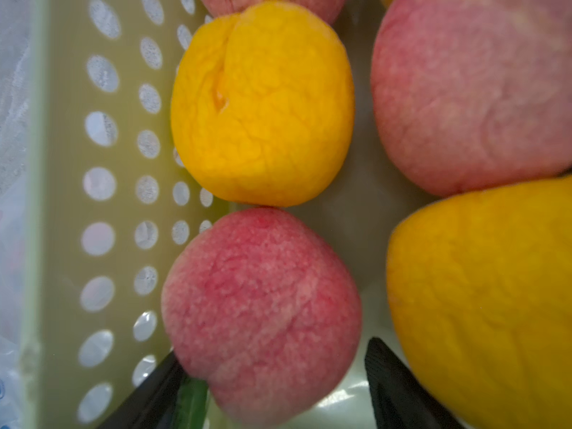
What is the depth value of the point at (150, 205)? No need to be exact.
Approximately 9 cm.
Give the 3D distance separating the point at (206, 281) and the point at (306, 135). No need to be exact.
Approximately 5 cm.
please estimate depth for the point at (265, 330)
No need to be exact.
Approximately 7 cm.
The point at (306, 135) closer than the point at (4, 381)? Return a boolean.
True
